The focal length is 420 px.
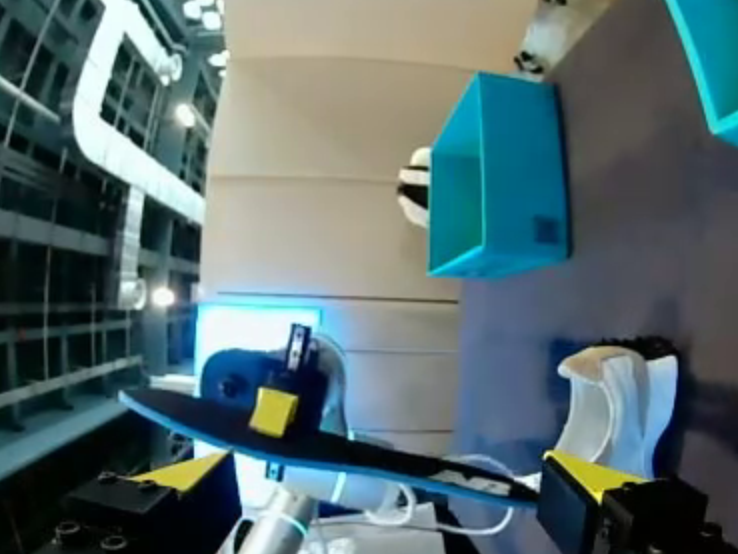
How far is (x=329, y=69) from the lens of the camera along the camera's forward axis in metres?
2.282

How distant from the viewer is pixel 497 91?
59.9 cm

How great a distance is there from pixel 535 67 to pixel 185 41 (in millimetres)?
5453

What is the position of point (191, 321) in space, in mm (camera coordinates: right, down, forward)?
(-3018, 706, 6668)

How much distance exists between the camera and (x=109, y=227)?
17.334ft

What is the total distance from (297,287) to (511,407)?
1.650 metres

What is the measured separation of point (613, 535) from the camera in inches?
2.52

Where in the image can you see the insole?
(325,451)

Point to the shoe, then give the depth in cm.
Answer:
(617, 395), 33.2 cm

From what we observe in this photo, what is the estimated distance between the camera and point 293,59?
7.440 ft

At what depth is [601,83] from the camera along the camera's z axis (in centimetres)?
47.8

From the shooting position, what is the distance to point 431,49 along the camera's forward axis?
227.7 centimetres

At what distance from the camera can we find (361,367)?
7.393ft

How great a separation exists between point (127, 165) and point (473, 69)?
171.15 inches

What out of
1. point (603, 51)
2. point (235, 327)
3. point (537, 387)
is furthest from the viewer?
point (235, 327)

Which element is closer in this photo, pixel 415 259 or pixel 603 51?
pixel 603 51

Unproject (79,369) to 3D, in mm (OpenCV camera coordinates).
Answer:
(-4258, 1250, 4991)

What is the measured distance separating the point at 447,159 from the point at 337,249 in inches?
53.81

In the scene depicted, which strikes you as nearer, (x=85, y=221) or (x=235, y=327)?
(x=235, y=327)
